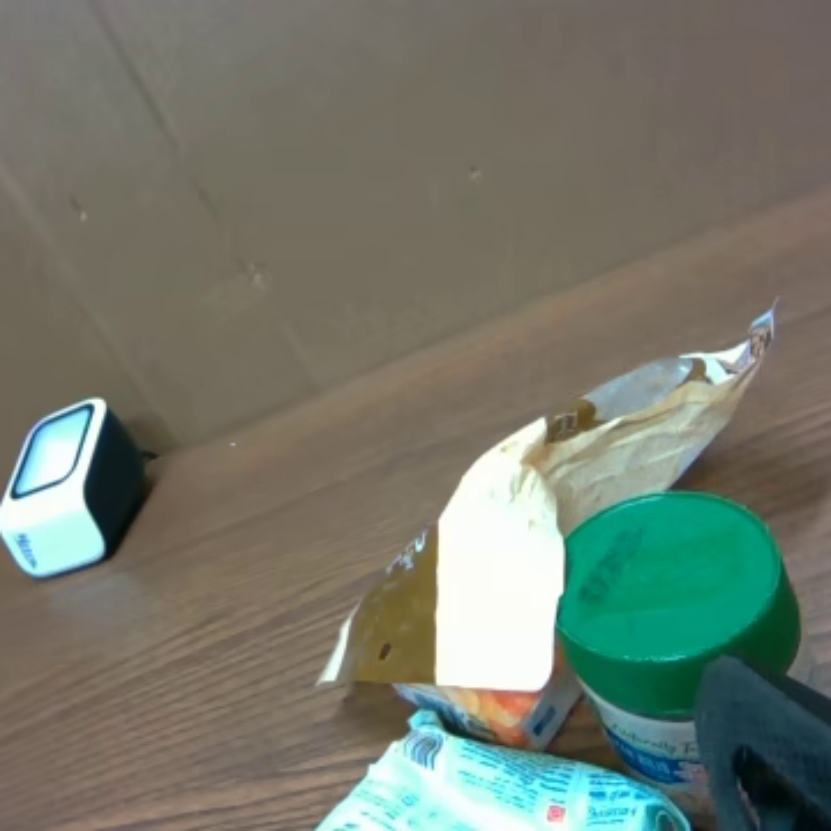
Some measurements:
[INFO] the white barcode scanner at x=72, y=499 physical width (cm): 12.3
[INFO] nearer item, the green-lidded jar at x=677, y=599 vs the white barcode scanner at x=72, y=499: green-lidded jar
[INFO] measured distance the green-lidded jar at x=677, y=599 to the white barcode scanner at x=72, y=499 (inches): 18.3
